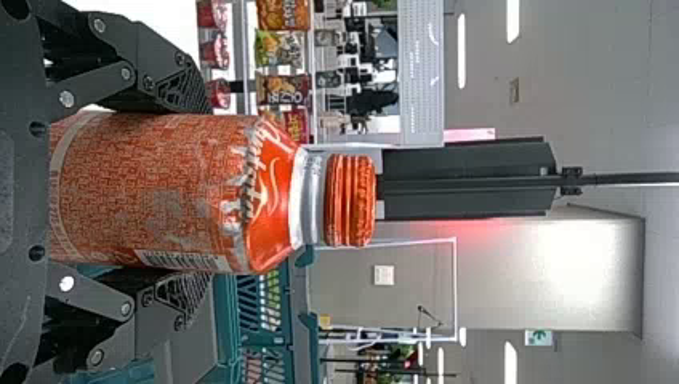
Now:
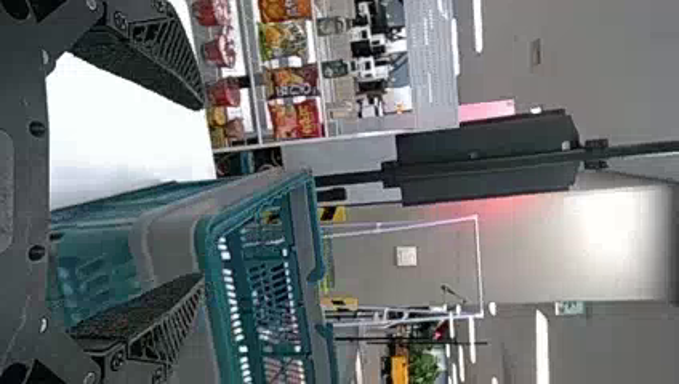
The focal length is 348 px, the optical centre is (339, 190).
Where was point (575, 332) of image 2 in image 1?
[544, 363]
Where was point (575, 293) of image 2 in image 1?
[544, 322]
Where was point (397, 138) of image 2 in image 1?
[384, 153]
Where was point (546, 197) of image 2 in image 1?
[520, 224]
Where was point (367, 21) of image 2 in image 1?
[357, 50]
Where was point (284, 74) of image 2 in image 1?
[277, 81]
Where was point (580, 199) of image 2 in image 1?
[551, 227]
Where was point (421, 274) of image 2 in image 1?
[397, 294]
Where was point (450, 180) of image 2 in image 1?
[433, 197]
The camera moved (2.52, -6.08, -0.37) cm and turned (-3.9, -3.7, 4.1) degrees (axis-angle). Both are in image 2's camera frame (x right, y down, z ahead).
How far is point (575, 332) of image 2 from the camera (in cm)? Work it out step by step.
Same point in image 1: (544, 363)
Lens distortion: small
With the camera's turn undone = (544, 363) rotated by (3.9, 3.7, -4.1) degrees = (580, 325)
Shift in y = 325 - 332 = -7 px, too small to triangulate
Depth ≈ 315.0 cm
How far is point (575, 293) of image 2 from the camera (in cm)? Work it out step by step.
Same point in image 1: (544, 322)
Lens distortion: small
With the camera's turn undone = (544, 322) rotated by (3.9, 3.7, -4.1) degrees = (579, 285)
Shift in y = 285 - 293 = -8 px, too small to triangulate
Depth ≈ 211.4 cm
